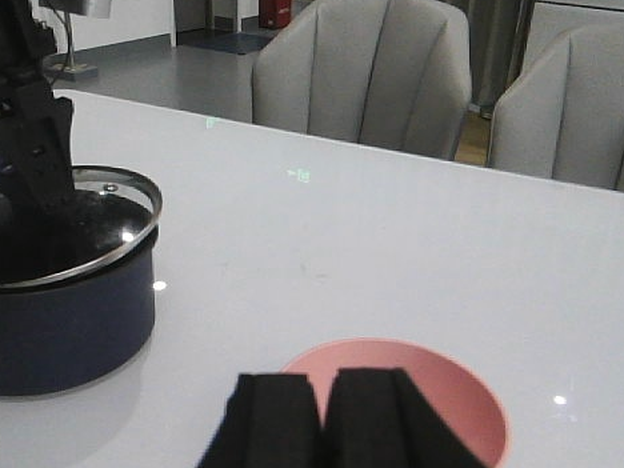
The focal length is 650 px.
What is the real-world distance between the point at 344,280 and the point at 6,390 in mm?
298

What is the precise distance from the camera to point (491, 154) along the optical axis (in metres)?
1.241

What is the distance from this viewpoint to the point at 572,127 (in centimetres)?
124.9

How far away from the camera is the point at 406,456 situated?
8.9 cm

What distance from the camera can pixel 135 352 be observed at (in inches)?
19.08

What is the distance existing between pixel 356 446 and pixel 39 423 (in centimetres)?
38.5

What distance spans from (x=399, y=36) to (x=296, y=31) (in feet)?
0.726

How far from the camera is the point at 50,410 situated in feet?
1.415

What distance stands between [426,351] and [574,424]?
12.4 centimetres

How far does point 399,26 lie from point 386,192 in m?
0.716

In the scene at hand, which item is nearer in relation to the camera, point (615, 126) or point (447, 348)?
point (447, 348)

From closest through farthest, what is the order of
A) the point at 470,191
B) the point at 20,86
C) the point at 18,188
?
the point at 20,86
the point at 18,188
the point at 470,191

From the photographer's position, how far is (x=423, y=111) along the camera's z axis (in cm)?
135.0

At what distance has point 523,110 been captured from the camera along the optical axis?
4.016ft

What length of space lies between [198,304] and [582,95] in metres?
0.962

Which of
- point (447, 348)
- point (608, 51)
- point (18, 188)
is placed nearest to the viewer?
point (18, 188)

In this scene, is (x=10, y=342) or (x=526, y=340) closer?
(x=10, y=342)

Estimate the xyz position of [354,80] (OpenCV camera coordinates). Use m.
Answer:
(0.093, -0.339, 1.460)

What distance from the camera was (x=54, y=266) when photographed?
1.359ft

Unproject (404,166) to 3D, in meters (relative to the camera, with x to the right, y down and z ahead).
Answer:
(0.127, -0.093, 0.904)

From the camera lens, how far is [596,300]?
605 mm

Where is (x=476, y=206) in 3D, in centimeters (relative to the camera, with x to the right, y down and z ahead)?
(19.8, -3.4, 79.1)

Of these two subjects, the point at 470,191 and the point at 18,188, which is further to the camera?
the point at 470,191
